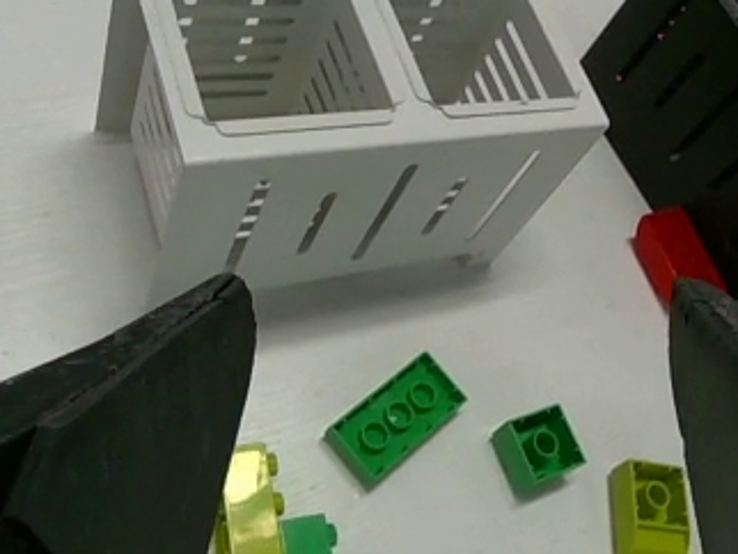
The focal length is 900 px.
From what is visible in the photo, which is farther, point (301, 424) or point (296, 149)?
point (301, 424)

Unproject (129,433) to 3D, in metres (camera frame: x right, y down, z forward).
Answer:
(-0.026, 0.017, 0.107)

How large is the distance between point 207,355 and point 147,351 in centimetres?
2.1

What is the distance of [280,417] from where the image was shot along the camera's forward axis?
41.9 cm

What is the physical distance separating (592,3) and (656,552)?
39.4 centimetres

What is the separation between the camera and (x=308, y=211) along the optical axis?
14.56 inches

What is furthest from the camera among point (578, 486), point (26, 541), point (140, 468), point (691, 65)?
point (691, 65)

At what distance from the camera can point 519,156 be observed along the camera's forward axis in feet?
1.27

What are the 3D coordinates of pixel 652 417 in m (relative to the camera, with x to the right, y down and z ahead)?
(0.154, 0.077, 0.482)

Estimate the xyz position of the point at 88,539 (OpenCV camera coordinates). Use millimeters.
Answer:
(-28, 26, 98)

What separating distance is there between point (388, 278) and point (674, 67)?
21.1cm

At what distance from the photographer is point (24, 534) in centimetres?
8.5

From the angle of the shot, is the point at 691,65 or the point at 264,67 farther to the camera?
the point at 691,65

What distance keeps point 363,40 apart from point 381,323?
15.1 centimetres

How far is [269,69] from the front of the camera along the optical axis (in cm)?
42.5

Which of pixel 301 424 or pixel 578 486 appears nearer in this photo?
pixel 301 424

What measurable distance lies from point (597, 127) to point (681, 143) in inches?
6.21

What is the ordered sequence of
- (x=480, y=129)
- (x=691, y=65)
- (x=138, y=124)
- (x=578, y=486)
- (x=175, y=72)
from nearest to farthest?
(x=175, y=72) < (x=480, y=129) < (x=138, y=124) < (x=578, y=486) < (x=691, y=65)

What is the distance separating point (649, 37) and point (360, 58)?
22.9 centimetres

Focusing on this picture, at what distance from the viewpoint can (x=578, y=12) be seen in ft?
2.05

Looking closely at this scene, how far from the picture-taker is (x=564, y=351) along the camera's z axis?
0.48 m

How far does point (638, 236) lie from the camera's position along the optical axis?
52.6 cm

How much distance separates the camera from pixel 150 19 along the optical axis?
33.4 cm
